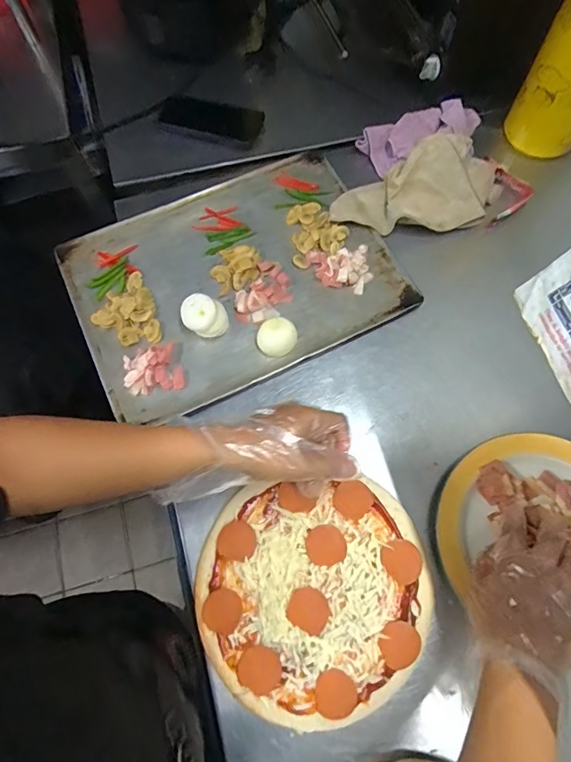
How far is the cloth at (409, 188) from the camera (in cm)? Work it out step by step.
Endpoints: (337, 222), (465, 136)
True size ≈ 23.5 cm
Size in the image = √((465 − 337)² + (222 − 136)²) = 154 px
Focal length ≈ 440 px
Depth = focal length × true size ÷ size in the image = 440 × 23.5 ÷ 154 = 67.1 cm
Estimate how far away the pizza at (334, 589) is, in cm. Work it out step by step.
Endpoints: (334, 485), (333, 730)
True size ≈ 27.4 cm
Size in the image = √((334 − 333)² + (730 − 485)²) = 245 px
Depth = focal length × true size ÷ size in the image = 440 × 27.4 ÷ 245 = 49.2 cm
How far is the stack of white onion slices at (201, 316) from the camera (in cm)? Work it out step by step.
Endpoints: (180, 316), (228, 316)
True size ≈ 6.5 cm
Size in the image = 228 − 180 = 48 px
Depth = focal length × true size ÷ size in the image = 440 × 6.5 ÷ 48 = 59.6 cm
